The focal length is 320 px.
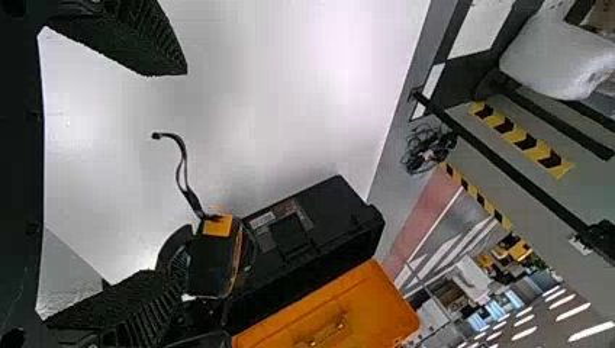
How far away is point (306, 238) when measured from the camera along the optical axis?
582mm

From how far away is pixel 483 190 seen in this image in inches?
101.59

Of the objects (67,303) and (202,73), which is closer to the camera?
(202,73)

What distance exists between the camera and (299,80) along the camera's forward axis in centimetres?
45.5

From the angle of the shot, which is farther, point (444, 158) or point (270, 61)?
point (444, 158)

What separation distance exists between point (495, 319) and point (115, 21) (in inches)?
477.54

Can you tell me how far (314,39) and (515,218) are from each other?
260.9 cm

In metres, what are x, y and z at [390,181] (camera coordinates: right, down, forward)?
(0.720, 0.081, 2.725)

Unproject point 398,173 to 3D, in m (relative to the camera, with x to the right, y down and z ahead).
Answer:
(0.765, 0.006, 2.664)

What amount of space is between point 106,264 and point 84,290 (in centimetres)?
156.4

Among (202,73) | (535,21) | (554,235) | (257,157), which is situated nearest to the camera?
(202,73)

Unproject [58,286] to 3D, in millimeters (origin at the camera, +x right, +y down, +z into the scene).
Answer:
(-1277, 585, 1598)

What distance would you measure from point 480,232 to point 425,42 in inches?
253.04

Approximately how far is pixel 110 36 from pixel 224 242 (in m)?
0.19

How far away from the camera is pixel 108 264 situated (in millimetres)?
525

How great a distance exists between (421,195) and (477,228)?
150.46 inches

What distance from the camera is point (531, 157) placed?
7.089ft

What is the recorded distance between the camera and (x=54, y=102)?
1.035 feet

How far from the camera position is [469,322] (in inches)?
378.29

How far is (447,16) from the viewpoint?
1.63 m

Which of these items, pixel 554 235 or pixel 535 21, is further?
pixel 554 235

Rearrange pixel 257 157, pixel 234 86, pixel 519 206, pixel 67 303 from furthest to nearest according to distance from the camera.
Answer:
1. pixel 519 206
2. pixel 67 303
3. pixel 257 157
4. pixel 234 86

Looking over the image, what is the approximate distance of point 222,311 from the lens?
398mm
